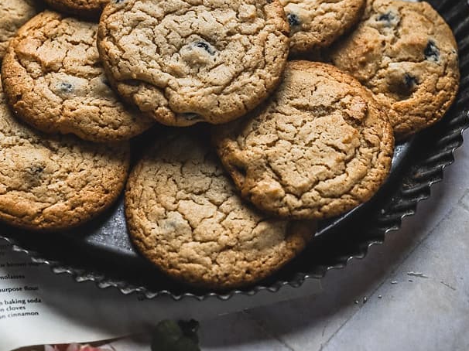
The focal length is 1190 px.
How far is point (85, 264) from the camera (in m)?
0.529
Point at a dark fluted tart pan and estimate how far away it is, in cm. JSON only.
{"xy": [108, 234], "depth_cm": 52.9}
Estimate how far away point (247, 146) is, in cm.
51.4
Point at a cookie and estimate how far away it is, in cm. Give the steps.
Location: (202, 219)
Edge pixels: (134, 168), (275, 270)
Apparent size = √((275 − 134)² + (270 − 168)²) = 174 px
Physical size ≈ 7.5 cm
Depth = focal length × physical size / apparent size = 1190 × 7.5 / 174 = 51.3 cm
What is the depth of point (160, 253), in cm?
51.2
